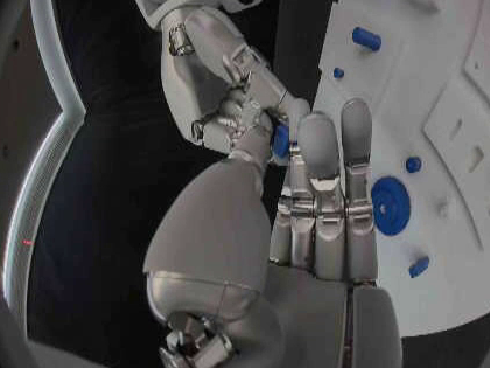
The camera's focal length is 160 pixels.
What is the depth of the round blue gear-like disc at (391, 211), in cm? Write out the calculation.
Real size ≈ 5.7 cm
Endpoints: (391, 176), (391, 235)
Size in pixels = 235 - 176 = 59 px
Distance = focal length × real size / size in pixels = 160 × 5.7 / 59 = 15.5 cm
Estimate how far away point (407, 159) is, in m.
0.131
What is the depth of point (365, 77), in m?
0.175
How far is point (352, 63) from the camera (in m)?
0.190
